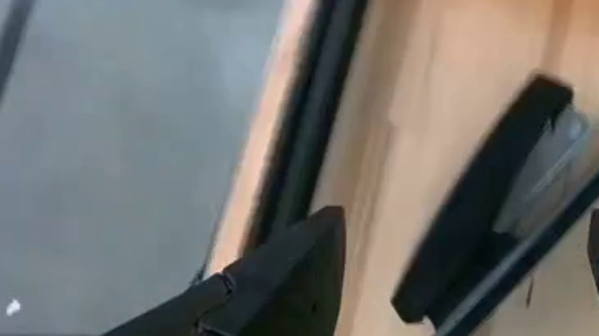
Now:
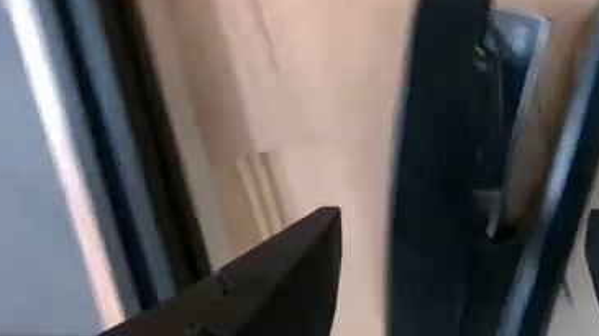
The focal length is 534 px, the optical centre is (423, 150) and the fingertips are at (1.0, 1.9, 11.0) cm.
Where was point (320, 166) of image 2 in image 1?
[421, 150]
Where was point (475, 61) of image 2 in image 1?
[544, 126]
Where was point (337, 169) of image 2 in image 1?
[430, 156]
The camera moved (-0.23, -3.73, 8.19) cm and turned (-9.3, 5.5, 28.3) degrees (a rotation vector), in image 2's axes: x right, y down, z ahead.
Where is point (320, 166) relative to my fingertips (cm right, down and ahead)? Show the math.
Same point in image 1: (421, 150)
Lens distortion: small
Without the rotation = (421, 150) rotated by (9.3, -5.5, -28.3) degrees = (350, 79)
Shift in y = 79 - 166 = -87 px
Pixels from centre = 79 - 150 = -71 px
Depth = (focal length * move down - pixels from centre * move ahead) / shift = (534 * (-3.73) - (-71) * 8.19) / (-87) = (-1991.82 - (-581.49)) / (-87) = -1410.33 / (-87) = 16.2 cm
Right of the camera = (x - centre x) * depth / focal length = (320 - 423) * 16.2 / 534 = -3.1 cm
Down from the camera = (y - centre y) * depth / focal length = (166 - 150) * 16.2 / 534 = 0.5 cm
Offset = (right, down, depth) - fingertips = (-3.1, 0.5, 16.2) - (1.0, 1.9, 11.0) = (-4.1, -1.4, 5.2) cm
Between the fingers? no
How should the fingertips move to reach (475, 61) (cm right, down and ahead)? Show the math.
Same point in image 1: (544, 126)
Lens distortion: small
Without the rotation = (544, 126) rotated by (9.3, -5.5, -28.3) degrees = (448, -1)
Shift in y = -1 - 61 = -62 px
Pixels from centre = -1 - 150 = -151 px
Depth = (focal length * move down - pixels from centre * move ahead) / shift = (534 * (-3.73) - (-151) * 8.19) / (-62) = (-1991.82 - (-1236.69)) / (-62) = -755.13 / (-62) = 12.2 cm
Right of the camera = (x - centre x) * depth / focal length = (475 - 423) * 12.2 / 534 = 1.2 cm
Down from the camera = (y - centre y) * depth / focal length = (61 - 150) * 12.2 / 534 = -2.0 cm
Offset = (right, down, depth) - fingertips = (1.2, -2.0, 12.2) - (1.0, 1.9, 11.0) = (0.2, -3.9, 1.2) cm
Between the fingers? no
